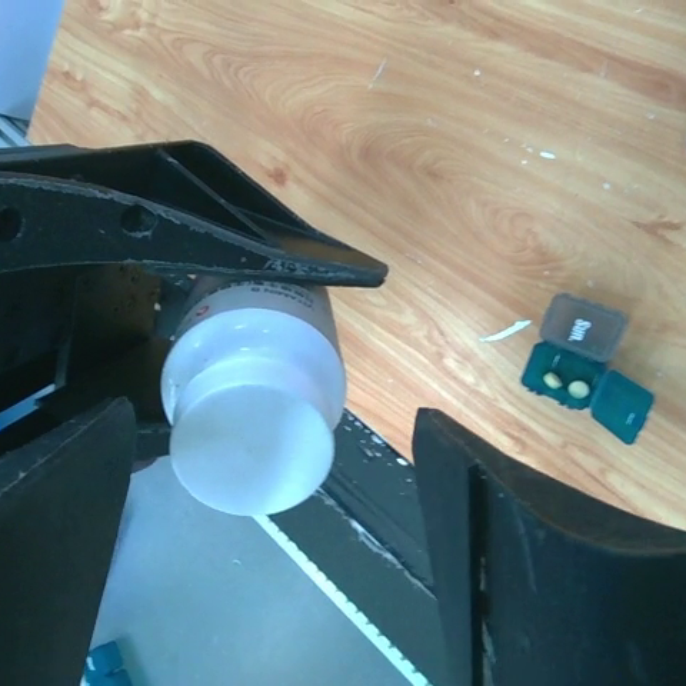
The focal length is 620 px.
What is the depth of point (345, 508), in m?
0.45
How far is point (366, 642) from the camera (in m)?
0.45
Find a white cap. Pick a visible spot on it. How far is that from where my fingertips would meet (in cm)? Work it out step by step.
Where the fingertips would meet: pixel (270, 414), depth ≈ 14.9 cm
White cap: pixel (250, 443), depth ≈ 14.2 cm
Forward = object depth − fingertip depth = 14.2 − 14.9 = -0.7 cm
Right of the fingertips ≈ -0.4 cm
Down from the fingertips ≈ 0.6 cm
Distance = √(forward² + right² + down²) = √((-0.7)² + (-0.4)² + 0.6²) = 1.0 cm
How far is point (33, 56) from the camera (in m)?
0.69
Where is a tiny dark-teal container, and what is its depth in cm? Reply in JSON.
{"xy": [582, 376], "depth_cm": 34.4}
